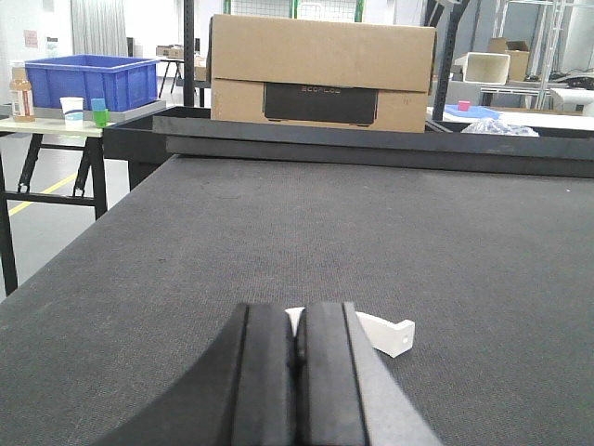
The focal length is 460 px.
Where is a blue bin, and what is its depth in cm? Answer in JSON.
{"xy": [91, 78], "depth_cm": 141.3}
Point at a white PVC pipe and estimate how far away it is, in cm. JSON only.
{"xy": [385, 333], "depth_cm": 37.1}
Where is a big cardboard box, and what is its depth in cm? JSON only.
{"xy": [320, 75], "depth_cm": 93.7}
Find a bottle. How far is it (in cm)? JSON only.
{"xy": [20, 93], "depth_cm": 133.2}
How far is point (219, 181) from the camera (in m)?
0.818
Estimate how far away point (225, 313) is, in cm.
42.0
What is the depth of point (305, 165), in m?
0.947
